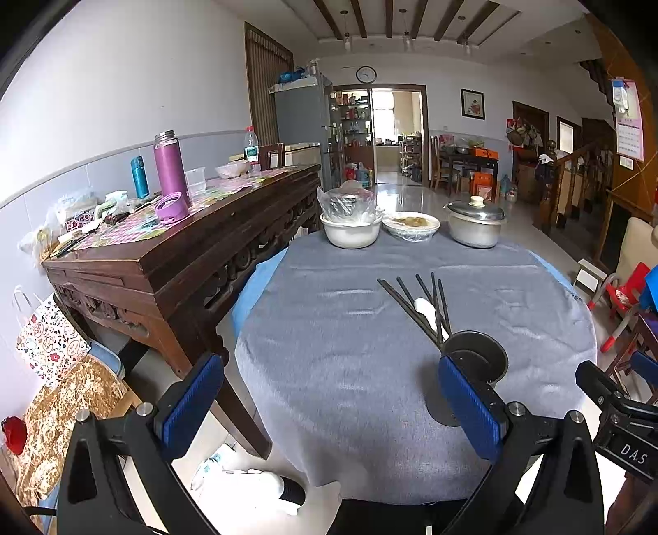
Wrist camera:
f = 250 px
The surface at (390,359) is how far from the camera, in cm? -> 36.7 centimeters
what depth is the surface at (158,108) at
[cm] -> 104.9 centimeters
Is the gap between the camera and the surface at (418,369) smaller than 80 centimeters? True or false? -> True
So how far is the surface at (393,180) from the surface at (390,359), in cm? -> 498.0 centimeters
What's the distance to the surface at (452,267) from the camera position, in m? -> 0.585 meters
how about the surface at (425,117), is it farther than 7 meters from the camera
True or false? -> False
